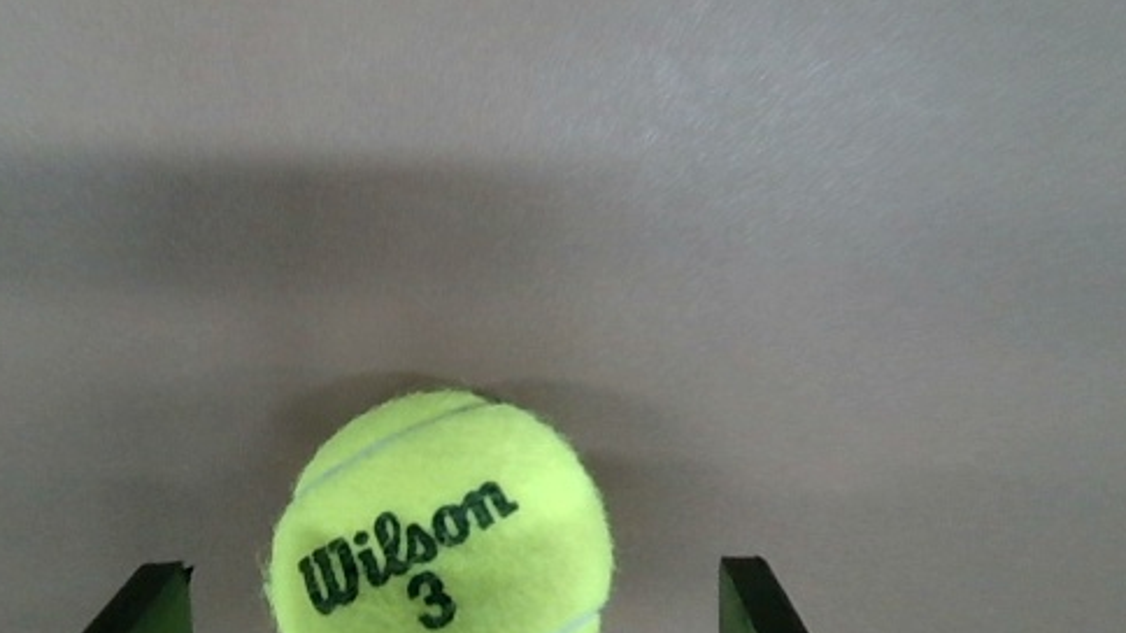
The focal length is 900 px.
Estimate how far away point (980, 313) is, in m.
0.209
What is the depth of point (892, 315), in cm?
20.9
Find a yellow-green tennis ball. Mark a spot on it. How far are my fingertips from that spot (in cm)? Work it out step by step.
Where the fingertips would meet: pixel (455, 578), depth ≈ 16.4 cm
Yellow-green tennis ball: pixel (440, 578), depth ≈ 15.9 cm
Forward = object depth − fingertip depth = 15.9 − 16.4 = -0.5 cm
Right of the fingertips ≈ -0.2 cm
Down from the fingertips ≈ -0.2 cm
Distance = √(forward² + right² + down²) = √((-0.5)² + (-0.2)² + (-0.2)²) = 0.6 cm
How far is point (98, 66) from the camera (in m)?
0.203
